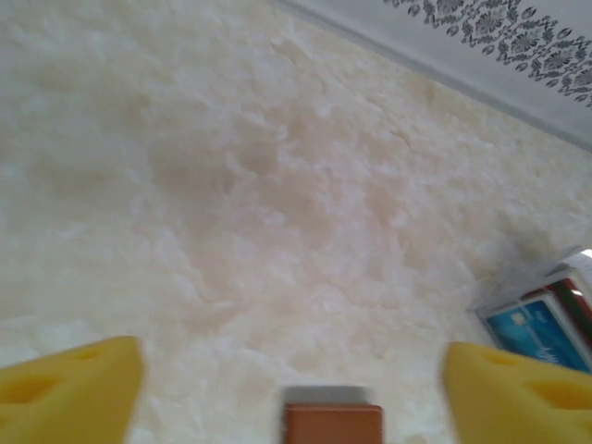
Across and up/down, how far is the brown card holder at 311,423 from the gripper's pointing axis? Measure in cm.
The alignment correction needed for the brown card holder at 311,423 in the gripper frame is 1.3 centimeters right and 16.4 centimeters down.

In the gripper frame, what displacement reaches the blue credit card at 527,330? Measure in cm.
In the end effector's own frame, reaching the blue credit card at 527,330 takes a move of 21.8 centimeters right, 16.3 centimeters down and 19.0 centimeters forward.

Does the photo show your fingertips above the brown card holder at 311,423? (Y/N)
Y.

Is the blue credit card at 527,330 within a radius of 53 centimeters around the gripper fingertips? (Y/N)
Y

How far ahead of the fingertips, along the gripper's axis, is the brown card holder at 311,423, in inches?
About 3.8 inches.

